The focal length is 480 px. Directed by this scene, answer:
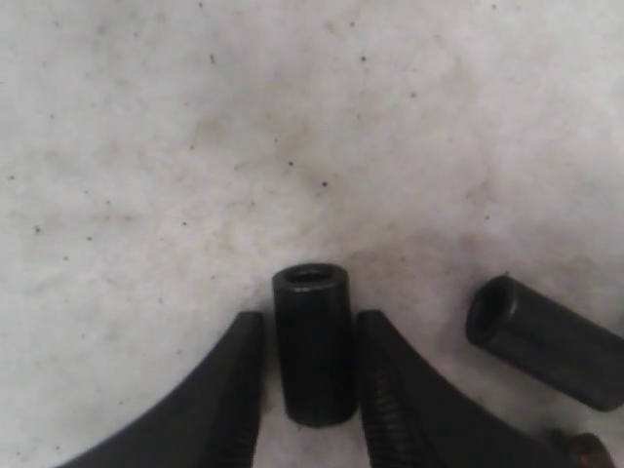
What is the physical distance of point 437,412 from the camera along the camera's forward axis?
2.88 inches

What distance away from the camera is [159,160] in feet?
0.37

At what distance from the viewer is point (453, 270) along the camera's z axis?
0.12 m

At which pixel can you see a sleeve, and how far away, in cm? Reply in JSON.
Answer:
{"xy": [312, 362], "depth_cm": 10.5}

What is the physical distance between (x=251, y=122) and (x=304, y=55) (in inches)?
0.76

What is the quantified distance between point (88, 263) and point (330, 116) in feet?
0.23

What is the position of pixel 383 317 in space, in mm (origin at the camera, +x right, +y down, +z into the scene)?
(16, 24, 110)

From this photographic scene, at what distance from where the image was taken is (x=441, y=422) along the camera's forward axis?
71 mm

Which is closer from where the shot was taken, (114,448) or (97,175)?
(114,448)

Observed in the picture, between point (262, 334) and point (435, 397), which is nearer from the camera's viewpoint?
point (435, 397)

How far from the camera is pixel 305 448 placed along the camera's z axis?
127mm

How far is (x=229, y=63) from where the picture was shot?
108mm

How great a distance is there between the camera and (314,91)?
0.356 feet

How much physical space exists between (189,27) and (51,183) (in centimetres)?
4.9

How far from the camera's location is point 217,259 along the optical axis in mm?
117

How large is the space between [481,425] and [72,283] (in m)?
0.10

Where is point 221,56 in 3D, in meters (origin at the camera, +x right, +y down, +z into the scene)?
(-0.021, -0.035, 0.108)
